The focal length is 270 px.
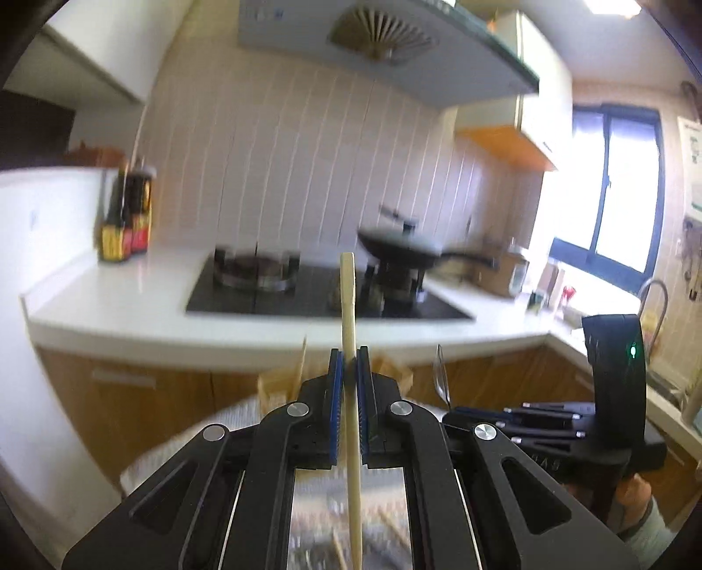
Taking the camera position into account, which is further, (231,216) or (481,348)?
(231,216)

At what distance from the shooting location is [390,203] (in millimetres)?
1058

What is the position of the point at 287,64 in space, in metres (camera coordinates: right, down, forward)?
(-0.229, -0.813, 0.694)

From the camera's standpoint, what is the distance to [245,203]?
85.1 cm

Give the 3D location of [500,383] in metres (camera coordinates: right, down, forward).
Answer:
(0.527, 0.326, 0.806)

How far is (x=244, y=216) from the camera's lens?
0.87 meters

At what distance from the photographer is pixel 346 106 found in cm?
84.0

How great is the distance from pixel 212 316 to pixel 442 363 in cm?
50.8

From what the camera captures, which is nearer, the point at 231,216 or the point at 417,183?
the point at 231,216

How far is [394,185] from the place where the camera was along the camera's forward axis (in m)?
1.03

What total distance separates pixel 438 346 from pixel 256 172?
30.95 inches

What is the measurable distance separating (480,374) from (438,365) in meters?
0.22

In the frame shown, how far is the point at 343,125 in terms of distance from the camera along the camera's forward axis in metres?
0.87

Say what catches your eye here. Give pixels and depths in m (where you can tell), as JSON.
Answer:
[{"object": "sink tap", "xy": [664, 302]}, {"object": "pale wooden chopstick", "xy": [348, 307], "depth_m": 0.146}]

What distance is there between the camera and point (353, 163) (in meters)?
0.94

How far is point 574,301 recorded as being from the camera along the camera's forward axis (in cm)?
114.6

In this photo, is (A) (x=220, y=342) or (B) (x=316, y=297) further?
(B) (x=316, y=297)

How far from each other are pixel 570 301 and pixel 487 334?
1005mm
